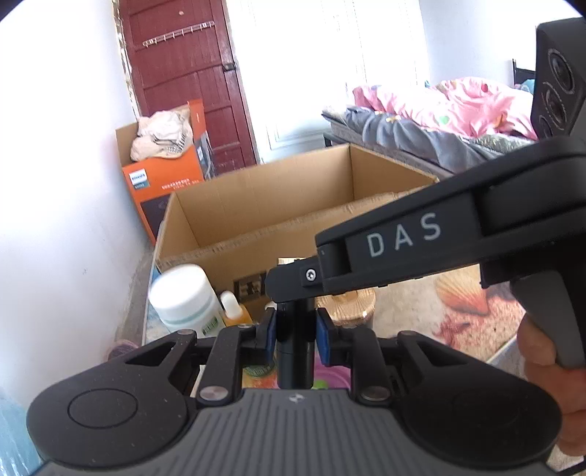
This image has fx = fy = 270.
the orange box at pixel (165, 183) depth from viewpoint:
1276 millimeters
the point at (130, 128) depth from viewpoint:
1247 millimeters
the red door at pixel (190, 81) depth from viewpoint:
1649 millimeters
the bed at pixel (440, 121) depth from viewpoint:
724 millimeters
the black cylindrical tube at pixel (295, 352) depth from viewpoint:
127 millimeters
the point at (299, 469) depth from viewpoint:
38 millimeters
